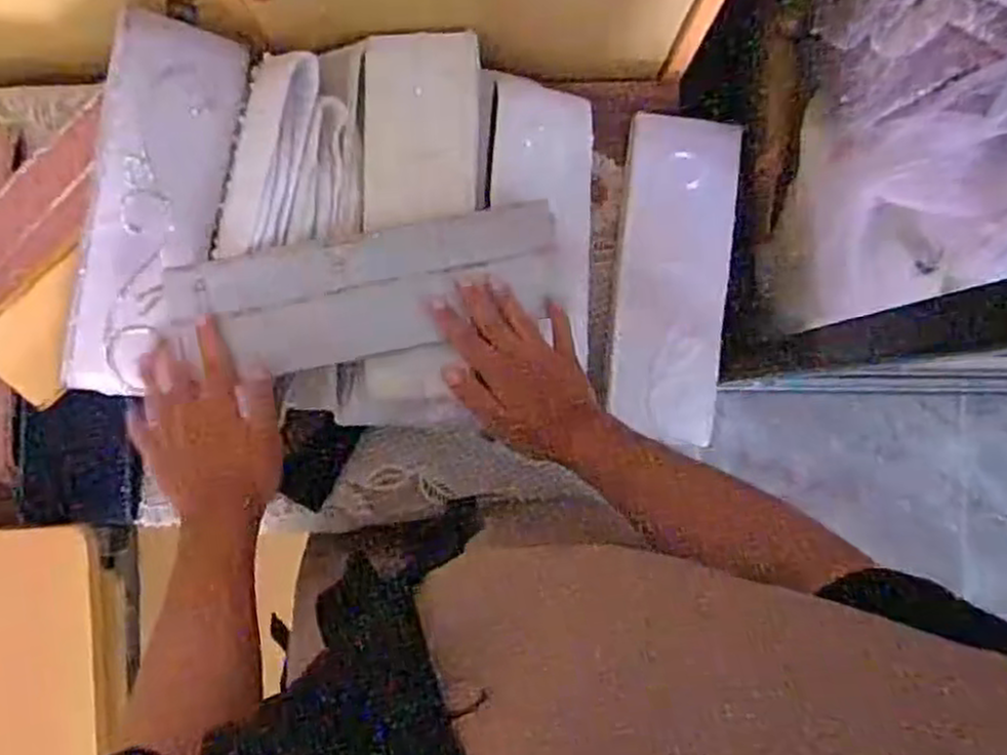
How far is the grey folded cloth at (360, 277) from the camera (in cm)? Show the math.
Edge pixels: (161, 332), (555, 259)
True size ≈ 31.3 cm
Apparent size = √((555 - 161)² + (332 - 259)²) = 401 px
Focal length ≈ 790 px
Distance = focal length · true size / apparent size = 790 · 31.3 / 401 = 61.7 cm
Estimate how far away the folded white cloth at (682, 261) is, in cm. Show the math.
Edge pixels: (690, 117), (660, 441)
True size ≈ 27.9 cm
Apparent size = √((690 - 660)² + (441 - 117)²) = 325 px
Distance = focal length · true size / apparent size = 790 · 27.9 / 325 = 67.8 cm
